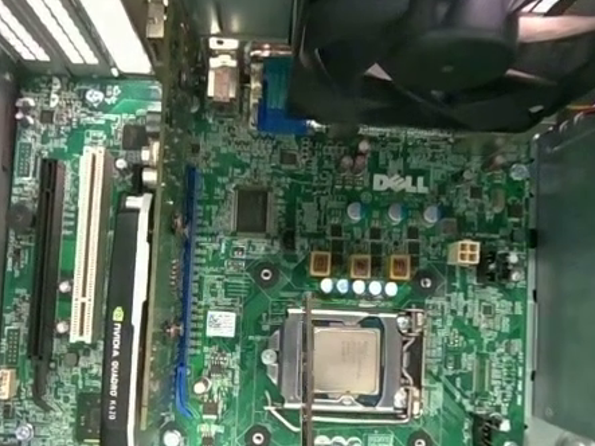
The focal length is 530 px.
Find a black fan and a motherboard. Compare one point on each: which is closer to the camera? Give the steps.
Black fan: pixel (430, 51), depth ≈ 14.8 cm
Motherboard: pixel (179, 233), depth ≈ 20.9 cm
Compare the depths: 14.8 < 20.9
Closer to the camera: black fan
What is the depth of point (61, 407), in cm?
24.0
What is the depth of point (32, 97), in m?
0.247
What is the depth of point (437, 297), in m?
0.251
